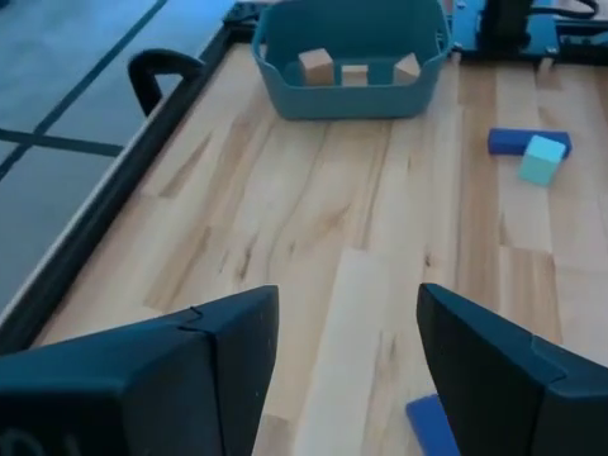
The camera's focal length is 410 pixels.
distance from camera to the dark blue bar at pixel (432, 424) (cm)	26
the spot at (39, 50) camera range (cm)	240
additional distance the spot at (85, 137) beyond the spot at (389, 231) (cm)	148
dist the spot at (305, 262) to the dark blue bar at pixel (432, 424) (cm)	16
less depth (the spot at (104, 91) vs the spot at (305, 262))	spot at (305, 262)
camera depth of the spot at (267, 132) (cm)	47
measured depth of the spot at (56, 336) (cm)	33
